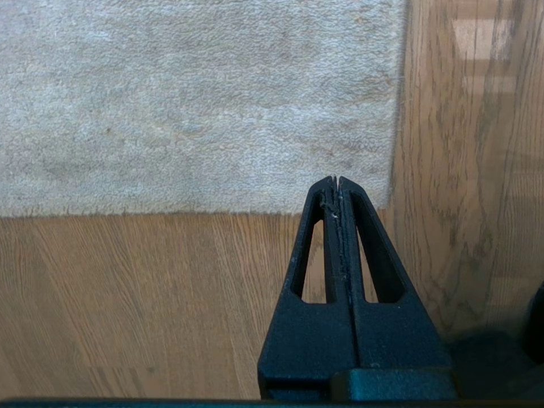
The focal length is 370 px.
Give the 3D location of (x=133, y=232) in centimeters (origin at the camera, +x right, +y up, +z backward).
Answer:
(-19.4, -4.1, -52.9)

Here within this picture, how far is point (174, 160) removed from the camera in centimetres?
46.5

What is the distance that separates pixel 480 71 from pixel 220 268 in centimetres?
41.7

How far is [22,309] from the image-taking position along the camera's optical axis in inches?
24.46

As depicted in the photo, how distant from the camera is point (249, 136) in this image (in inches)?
17.27

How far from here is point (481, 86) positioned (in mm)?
393

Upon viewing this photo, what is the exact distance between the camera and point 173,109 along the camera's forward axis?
440 mm

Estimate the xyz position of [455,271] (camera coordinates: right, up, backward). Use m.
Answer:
(0.258, -0.095, -0.490)

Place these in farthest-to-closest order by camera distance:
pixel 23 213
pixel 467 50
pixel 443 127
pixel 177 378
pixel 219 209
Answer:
pixel 177 378, pixel 23 213, pixel 219 209, pixel 443 127, pixel 467 50

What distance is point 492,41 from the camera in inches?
14.76

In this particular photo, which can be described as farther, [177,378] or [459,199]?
[177,378]

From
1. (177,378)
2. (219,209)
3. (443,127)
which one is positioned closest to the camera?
(443,127)

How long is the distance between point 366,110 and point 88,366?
2.046 ft

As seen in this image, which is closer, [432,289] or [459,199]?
[459,199]

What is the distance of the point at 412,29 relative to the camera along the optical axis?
1.254 ft

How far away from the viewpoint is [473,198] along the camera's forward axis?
1.463 ft

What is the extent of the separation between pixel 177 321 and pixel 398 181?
399 millimetres

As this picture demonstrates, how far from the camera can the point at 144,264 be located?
55.0 cm

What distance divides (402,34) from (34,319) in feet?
2.268

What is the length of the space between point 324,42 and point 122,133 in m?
0.263

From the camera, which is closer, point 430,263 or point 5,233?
point 430,263

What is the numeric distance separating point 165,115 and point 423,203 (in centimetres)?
33.8

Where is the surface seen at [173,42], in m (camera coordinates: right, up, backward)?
(-0.107, 0.177, -0.410)
